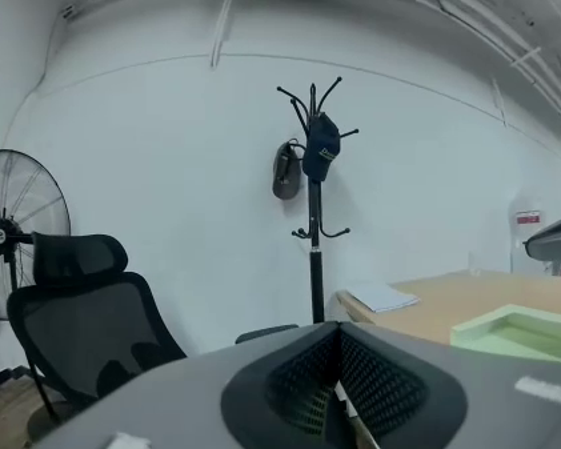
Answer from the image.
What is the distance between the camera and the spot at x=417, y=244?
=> 956 mm.
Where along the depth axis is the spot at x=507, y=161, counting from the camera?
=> 1031 mm.
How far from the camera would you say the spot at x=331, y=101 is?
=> 1013 mm.
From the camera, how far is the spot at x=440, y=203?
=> 981 mm.
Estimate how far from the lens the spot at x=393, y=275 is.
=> 941 mm.
